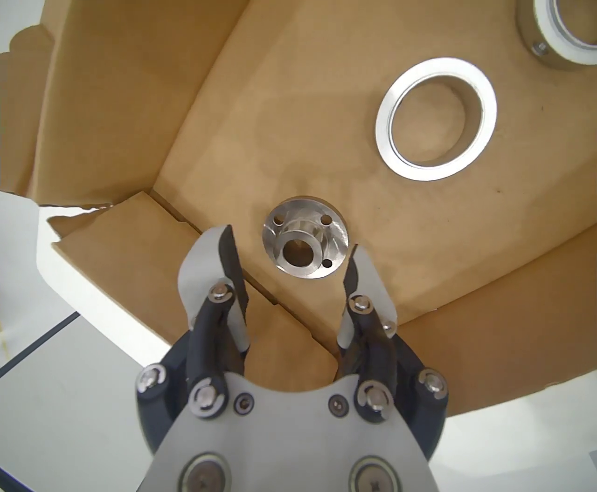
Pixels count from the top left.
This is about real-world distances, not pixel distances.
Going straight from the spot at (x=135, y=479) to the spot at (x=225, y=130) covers 72 cm.
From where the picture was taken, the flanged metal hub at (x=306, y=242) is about 13 cm away.
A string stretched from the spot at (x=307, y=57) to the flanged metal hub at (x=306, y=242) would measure 9 cm.
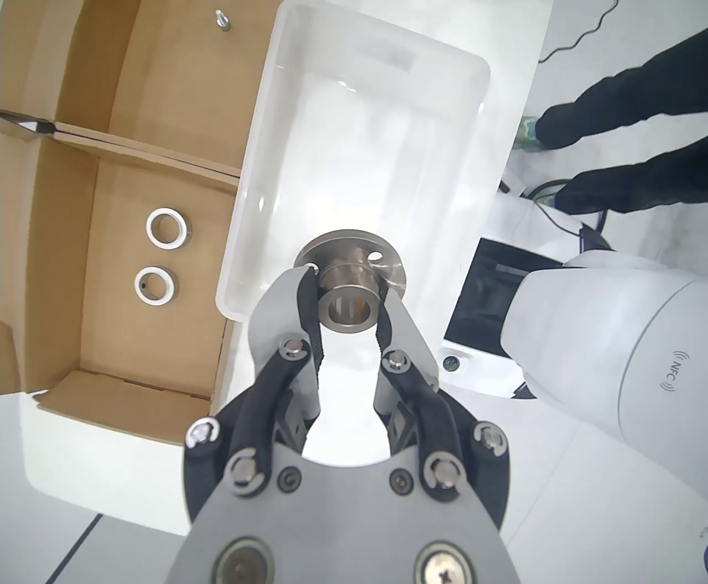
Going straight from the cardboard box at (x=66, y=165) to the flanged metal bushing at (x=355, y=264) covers 38 cm.
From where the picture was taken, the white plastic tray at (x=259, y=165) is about 25 cm away.
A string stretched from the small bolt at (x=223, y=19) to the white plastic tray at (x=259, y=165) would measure 19 cm.
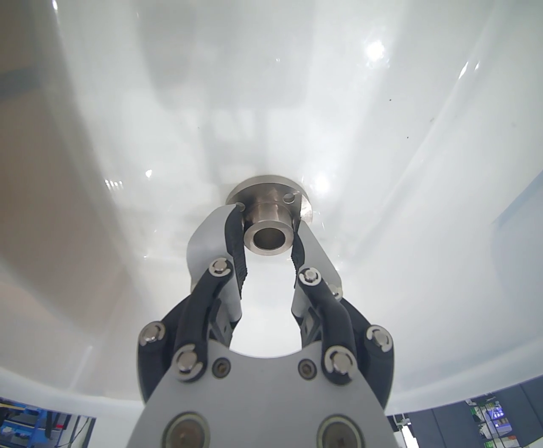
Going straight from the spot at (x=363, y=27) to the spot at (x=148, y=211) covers 14 cm.
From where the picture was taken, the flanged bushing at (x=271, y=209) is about 12 cm away.
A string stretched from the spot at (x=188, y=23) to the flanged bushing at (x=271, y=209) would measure 9 cm.
